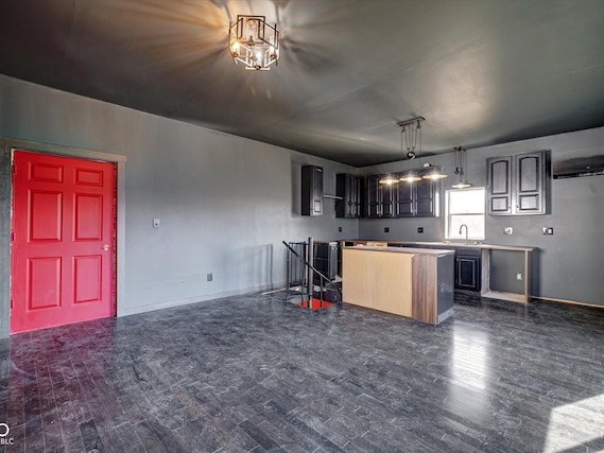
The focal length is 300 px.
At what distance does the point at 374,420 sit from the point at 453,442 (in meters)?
0.47

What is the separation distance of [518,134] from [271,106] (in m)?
4.25

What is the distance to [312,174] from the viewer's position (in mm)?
6490

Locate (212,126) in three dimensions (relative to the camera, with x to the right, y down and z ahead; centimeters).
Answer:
(-146, -163, 499)

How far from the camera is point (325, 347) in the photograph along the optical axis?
3.21m

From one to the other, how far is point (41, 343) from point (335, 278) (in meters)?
4.99

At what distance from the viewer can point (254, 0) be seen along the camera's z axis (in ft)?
7.25

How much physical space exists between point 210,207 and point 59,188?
200cm

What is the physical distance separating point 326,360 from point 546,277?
15.5 ft

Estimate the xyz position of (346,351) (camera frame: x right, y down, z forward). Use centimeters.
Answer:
(45, 127, 310)

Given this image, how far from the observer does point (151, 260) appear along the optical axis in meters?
4.49

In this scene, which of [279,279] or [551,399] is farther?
[279,279]

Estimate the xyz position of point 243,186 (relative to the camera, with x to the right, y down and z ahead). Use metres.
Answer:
(-1.08, -0.75, 5.63)

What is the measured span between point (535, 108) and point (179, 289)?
18.7 feet

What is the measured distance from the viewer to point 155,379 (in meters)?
2.55

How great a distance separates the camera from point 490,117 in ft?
14.5

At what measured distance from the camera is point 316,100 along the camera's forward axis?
3.87m

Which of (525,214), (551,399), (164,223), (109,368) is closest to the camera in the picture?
(551,399)

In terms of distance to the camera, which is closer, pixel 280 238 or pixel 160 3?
pixel 160 3

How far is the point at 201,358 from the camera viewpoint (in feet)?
9.72

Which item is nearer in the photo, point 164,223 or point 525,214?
point 164,223

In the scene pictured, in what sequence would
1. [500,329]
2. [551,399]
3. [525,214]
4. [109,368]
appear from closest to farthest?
1. [551,399]
2. [109,368]
3. [500,329]
4. [525,214]

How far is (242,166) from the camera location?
5615 mm
